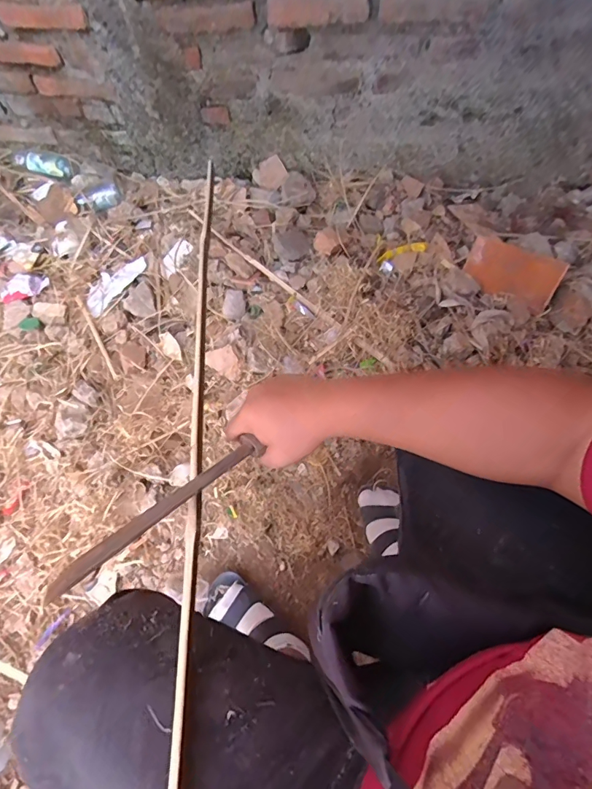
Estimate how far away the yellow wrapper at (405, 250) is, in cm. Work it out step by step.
Endpoints: (378, 257), (427, 244)
Real span ~ 12.7 cm
Span in the image = sqrt((427 - 378)**2 + (257 - 244)**2) = 51 px
Focal length ~ 420 px
Depth = focal length * real span / span in the image = 420 * 12.7 / 51 = 104.6 cm
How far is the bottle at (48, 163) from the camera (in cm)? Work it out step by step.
Endpoints: (13, 157), (75, 169)
Real span ~ 17.5 cm
Span in the image = sqrt((75 - 13)**2 + (169 - 157)**2) = 63 px
Depth = focal length * real span / span in the image = 420 * 17.5 / 63 = 116.7 cm
